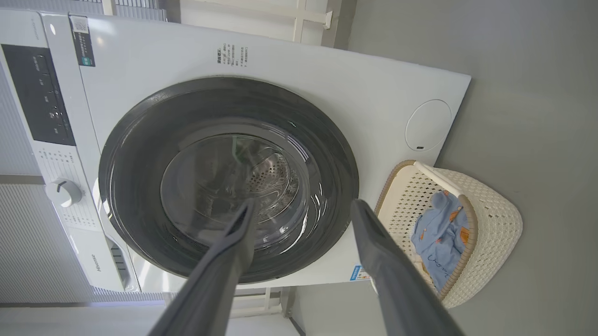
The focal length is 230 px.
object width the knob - 5.8 cm
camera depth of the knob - 39.5 cm
